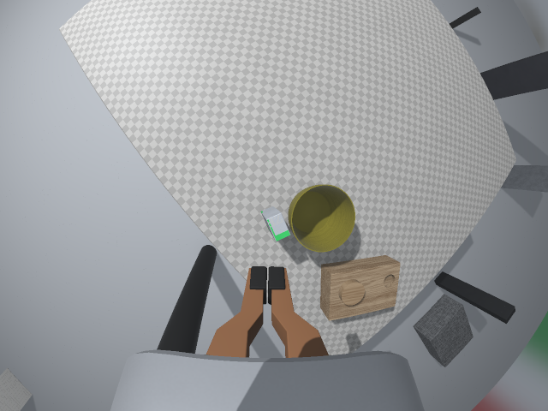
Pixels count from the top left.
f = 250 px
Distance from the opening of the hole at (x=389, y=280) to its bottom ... 1.0 cm
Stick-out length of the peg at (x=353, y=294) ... 1.4 cm
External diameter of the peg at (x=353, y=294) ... 4.5 cm
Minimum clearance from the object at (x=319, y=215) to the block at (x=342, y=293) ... 5.3 cm
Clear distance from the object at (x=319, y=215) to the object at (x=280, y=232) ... 0.6 cm
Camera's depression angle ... 79 deg
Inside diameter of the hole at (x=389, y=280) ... 2.7 cm
